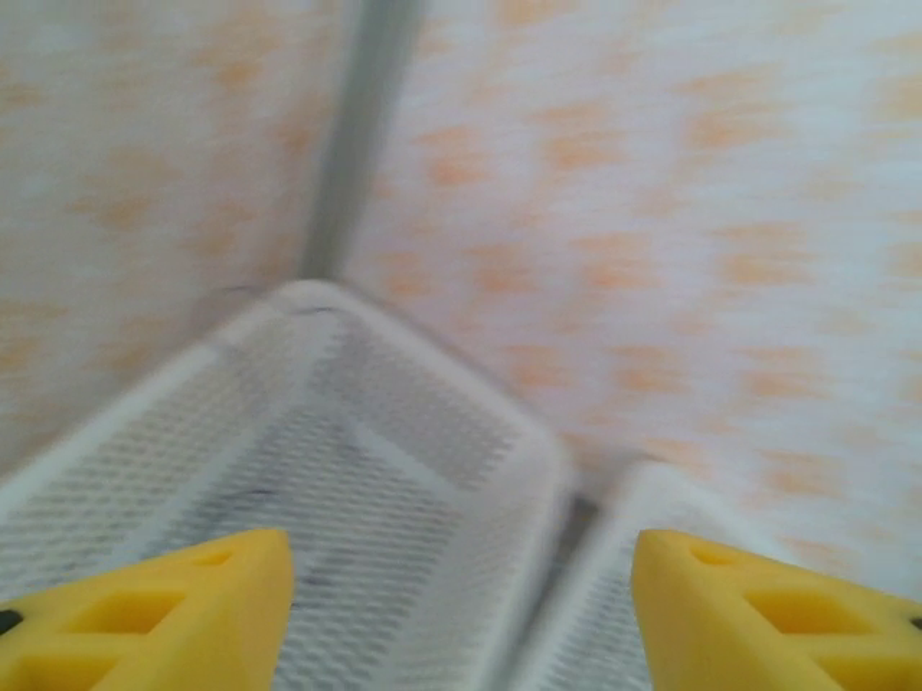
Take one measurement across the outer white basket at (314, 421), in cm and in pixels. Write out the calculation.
True span: about 28.6 cm
Opposite edges: (97, 418), (543, 565)
Span in pixels = sqrt((543 - 97)^2 + (565 - 418)^2) = 470 px
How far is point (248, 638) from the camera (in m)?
0.08
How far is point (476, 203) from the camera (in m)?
0.44
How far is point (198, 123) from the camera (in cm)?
30.5
